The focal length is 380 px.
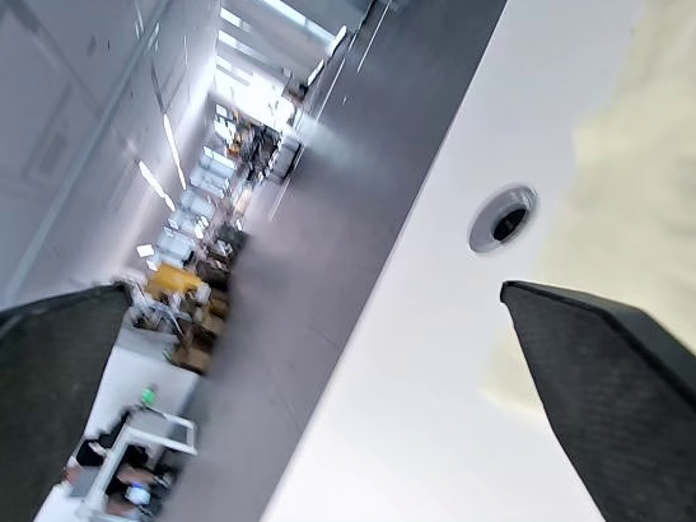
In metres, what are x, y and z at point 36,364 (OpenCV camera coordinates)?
(-0.054, 0.018, 0.065)

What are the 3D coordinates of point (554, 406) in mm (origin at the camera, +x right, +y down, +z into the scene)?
(42, 30, 77)

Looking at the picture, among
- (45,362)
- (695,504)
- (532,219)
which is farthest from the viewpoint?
(532,219)

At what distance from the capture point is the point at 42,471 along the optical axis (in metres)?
0.064

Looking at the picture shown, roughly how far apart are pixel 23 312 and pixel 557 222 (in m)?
0.323

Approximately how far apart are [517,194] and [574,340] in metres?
0.317

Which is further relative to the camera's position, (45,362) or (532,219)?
(532,219)

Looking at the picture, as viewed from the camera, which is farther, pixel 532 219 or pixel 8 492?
pixel 532 219

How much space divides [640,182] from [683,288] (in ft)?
0.278

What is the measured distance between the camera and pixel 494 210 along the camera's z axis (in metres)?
0.373

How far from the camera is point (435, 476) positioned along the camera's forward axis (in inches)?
11.46

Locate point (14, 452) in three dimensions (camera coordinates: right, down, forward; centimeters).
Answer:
(-5.3, 3.0, 5.8)

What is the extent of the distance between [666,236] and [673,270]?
2.4cm

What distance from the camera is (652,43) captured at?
0.303 m

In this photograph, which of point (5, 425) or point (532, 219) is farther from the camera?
point (532, 219)

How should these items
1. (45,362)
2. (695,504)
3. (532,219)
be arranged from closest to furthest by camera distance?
1. (695,504)
2. (45,362)
3. (532,219)

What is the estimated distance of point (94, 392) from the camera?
0.265 feet

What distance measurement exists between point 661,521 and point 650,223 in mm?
238

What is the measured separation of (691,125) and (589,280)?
0.356 ft

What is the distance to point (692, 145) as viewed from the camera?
23.2cm

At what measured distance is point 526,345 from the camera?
0.088 meters

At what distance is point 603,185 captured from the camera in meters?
0.280

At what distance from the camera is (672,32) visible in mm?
289
